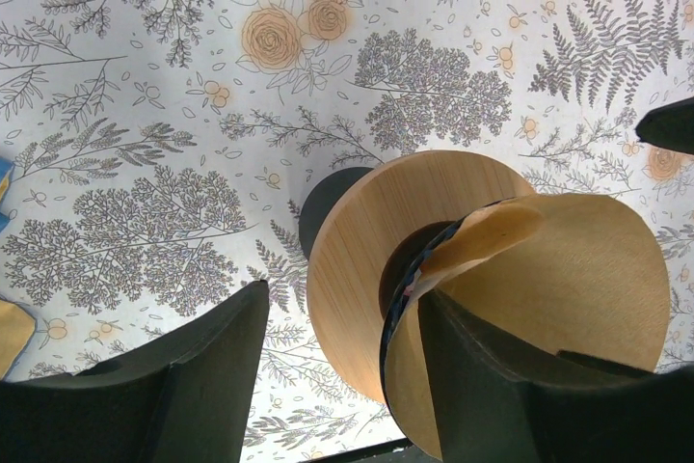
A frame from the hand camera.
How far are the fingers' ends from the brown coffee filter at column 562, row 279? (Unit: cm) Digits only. 7.4
